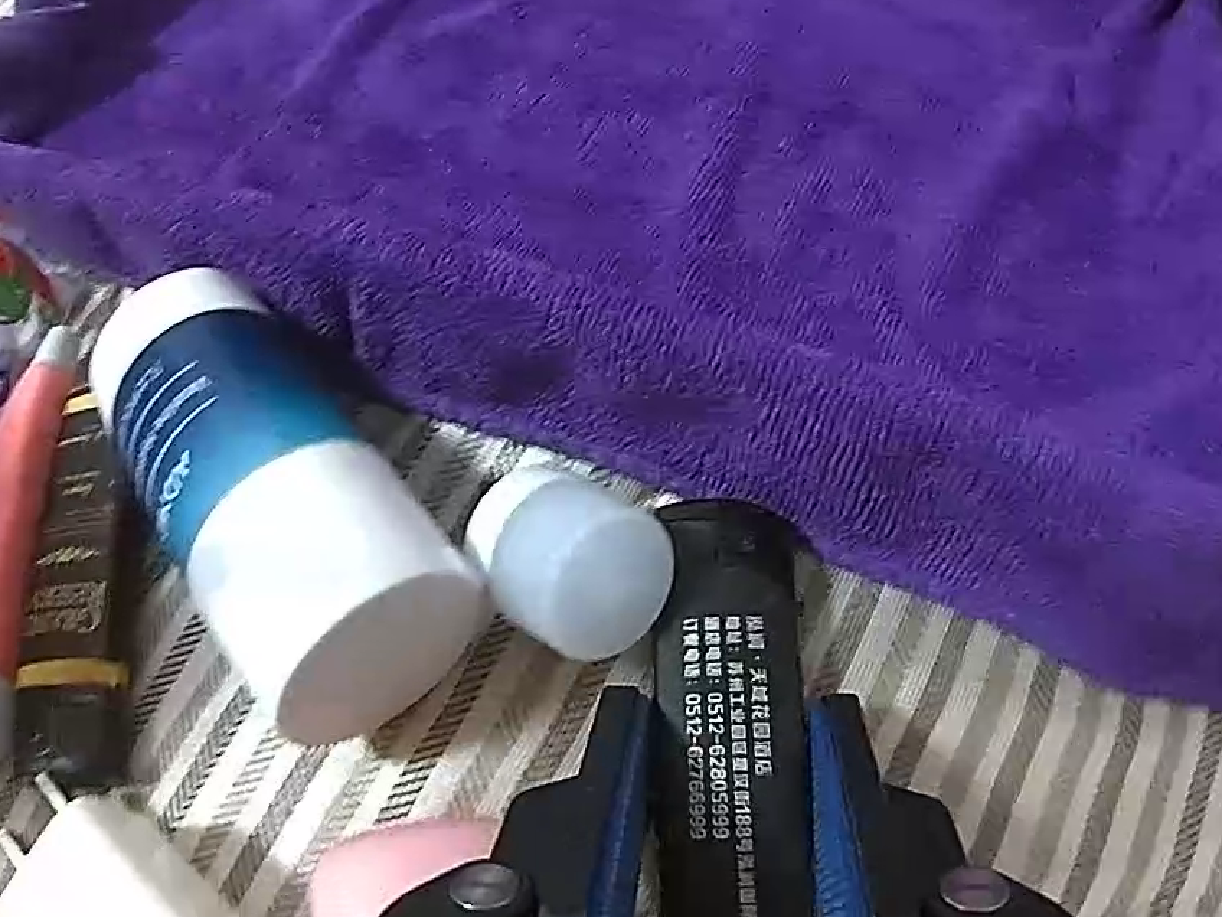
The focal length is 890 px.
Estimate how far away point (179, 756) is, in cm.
11.6
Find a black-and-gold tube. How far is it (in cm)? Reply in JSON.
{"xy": [72, 606], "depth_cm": 11.7}
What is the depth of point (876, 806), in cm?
9.4
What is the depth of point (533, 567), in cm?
11.4
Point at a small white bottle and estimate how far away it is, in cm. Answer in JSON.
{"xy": [575, 571], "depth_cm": 11.3}
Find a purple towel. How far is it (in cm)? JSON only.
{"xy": [653, 118], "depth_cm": 18.6}
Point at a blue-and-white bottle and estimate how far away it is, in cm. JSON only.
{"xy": [267, 477], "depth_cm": 10.4}
